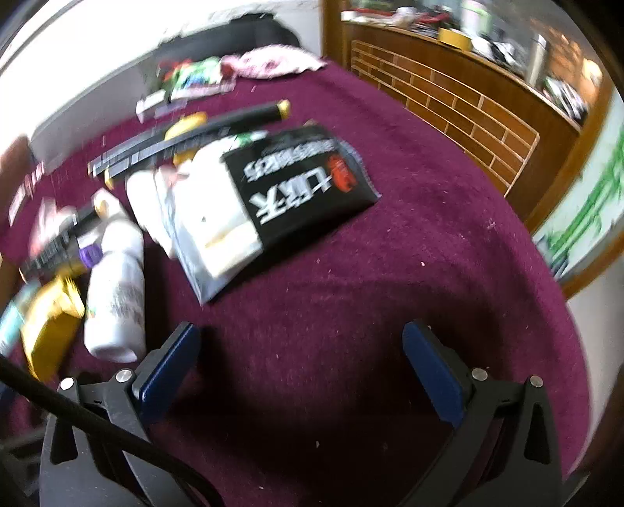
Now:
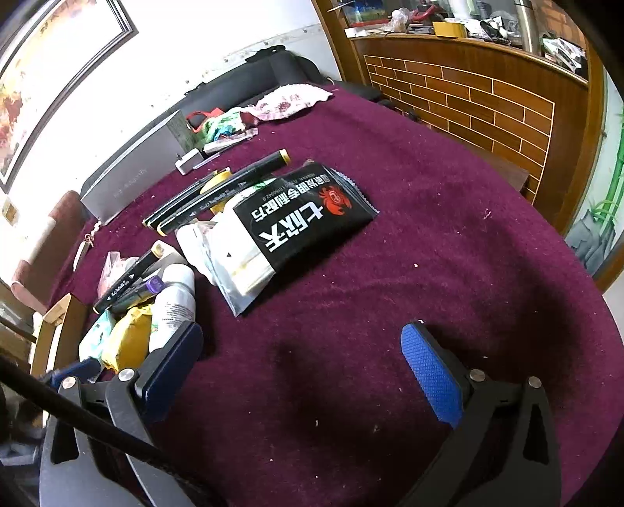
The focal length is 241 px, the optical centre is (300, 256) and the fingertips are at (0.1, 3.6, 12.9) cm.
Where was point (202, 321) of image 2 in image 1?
[152, 306]
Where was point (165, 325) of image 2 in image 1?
[104, 311]
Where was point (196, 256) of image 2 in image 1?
[151, 216]
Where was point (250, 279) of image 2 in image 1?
[227, 256]
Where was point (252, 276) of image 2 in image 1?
[230, 252]
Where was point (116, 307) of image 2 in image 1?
[45, 279]
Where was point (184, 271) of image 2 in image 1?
[132, 236]
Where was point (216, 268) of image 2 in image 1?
[180, 236]
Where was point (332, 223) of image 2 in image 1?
[336, 200]
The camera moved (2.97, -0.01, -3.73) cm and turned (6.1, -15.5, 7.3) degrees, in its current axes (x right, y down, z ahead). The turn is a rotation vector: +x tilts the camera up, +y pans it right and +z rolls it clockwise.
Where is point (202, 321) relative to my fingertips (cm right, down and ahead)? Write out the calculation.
In image 1: (152, 306)
Lens distortion: too large to triangulate
Depth ≈ 17.3 cm
Right of the camera ≈ -7.6 cm
Down from the camera ≈ 5.1 cm
From the fingertips = (right, down, depth) - fingertips = (-7.6, 5.1, 17.3) - (0.1, 3.6, 12.9) = (-7.7, 1.5, 4.4) cm
If I closed now, would that point be between the fingertips? no
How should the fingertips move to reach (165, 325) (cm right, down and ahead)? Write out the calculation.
In image 1: (104, 311)
Lens distortion: too large to triangulate
Depth ≈ 14.0 cm
Right of the camera ≈ -9.1 cm
Down from the camera ≈ 4.7 cm
From the fingertips = (right, down, depth) - fingertips = (-9.1, 4.7, 14.0) - (0.1, 3.6, 12.9) = (-9.2, 1.1, 1.1) cm
If I closed now, would that point be between the fingertips? no
